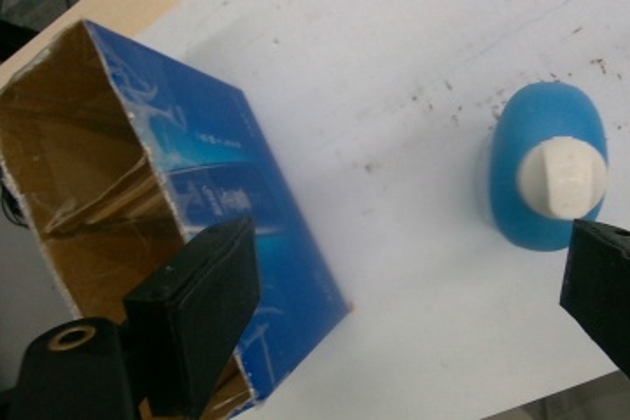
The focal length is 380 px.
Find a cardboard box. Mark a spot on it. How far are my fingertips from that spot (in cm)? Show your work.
Where the fingertips would meet: at (403, 235), depth ≈ 11.4 cm
Cardboard box: at (174, 147), depth ≈ 23.6 cm
Forward = object depth - fingertip depth = 23.6 - 11.4 = 12.2 cm
Right of the fingertips ≈ -13.3 cm
Down from the fingertips ≈ -4.7 cm
Straight-line distance = √(forward² + right² + down²) = √(12.2² + (-13.3)² + (-4.7)²) = 18.6 cm
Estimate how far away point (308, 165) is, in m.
0.371
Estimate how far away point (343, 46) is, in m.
0.357
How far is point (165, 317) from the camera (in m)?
0.062
